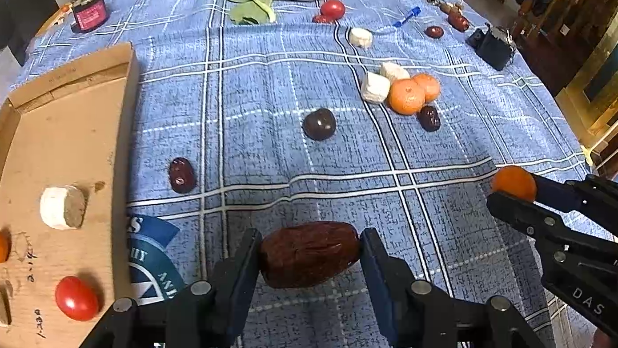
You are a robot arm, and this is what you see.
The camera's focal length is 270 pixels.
[request] With image x growing to the right, if the target is the bright orange at <511, 180> and the gripper is at the dark brown wrinkled fruit at <301, 256>, is the error (target x minus gripper x) positive or negative?
[reply] positive
[request] Is pulling the bright orange at <511, 180> to the right in the photo a way to move it away from the dark brown wrinkled fruit at <301, 256>?
[reply] yes
[request] Should a planner that only sees the left half of the picture be able to grasp the shallow cardboard tray at <81, 154>?
[reply] yes
